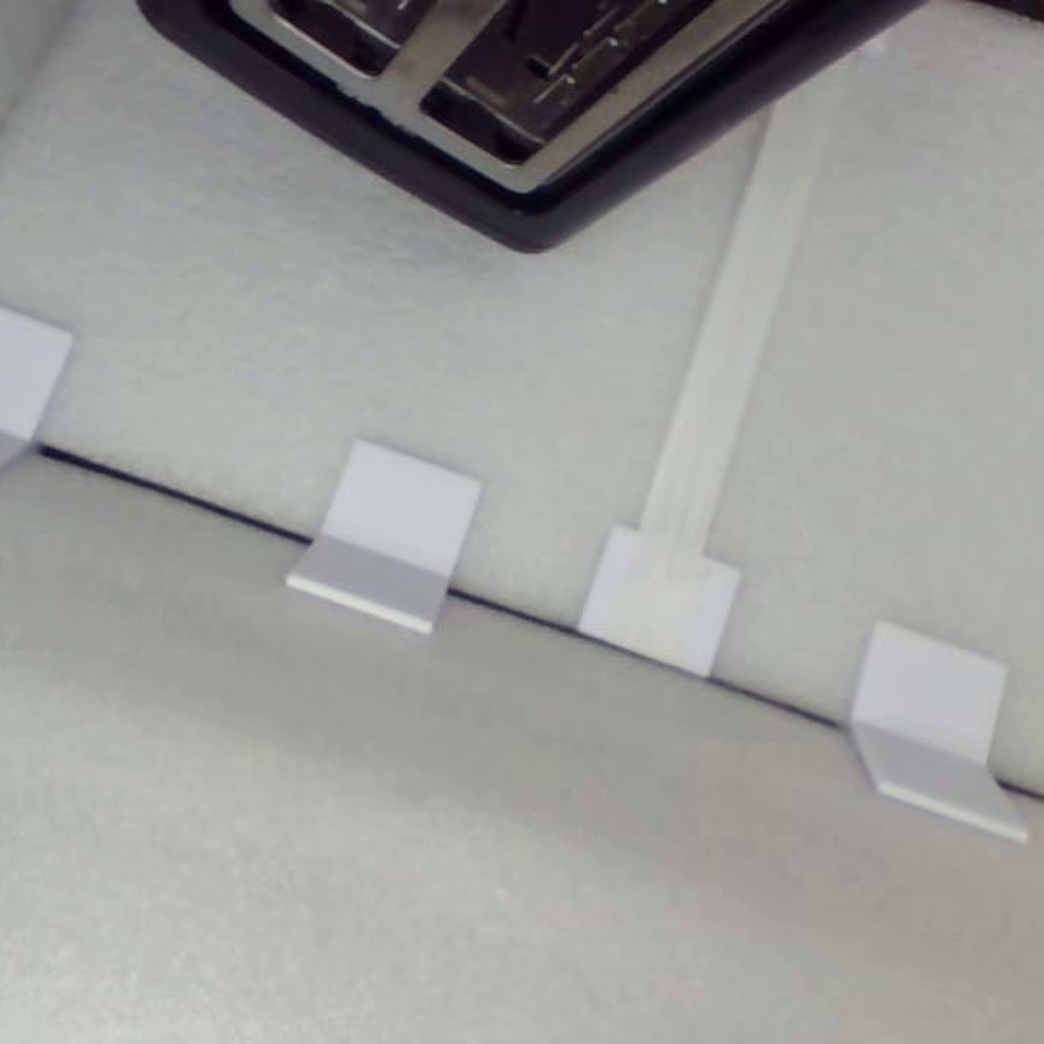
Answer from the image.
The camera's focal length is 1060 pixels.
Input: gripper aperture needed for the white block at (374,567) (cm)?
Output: 7.5 cm or so.
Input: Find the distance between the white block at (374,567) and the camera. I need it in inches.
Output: The camera is 22.1 in from the white block at (374,567).
